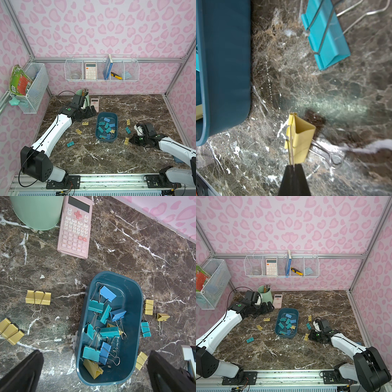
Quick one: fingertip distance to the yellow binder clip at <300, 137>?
2.7 centimeters.
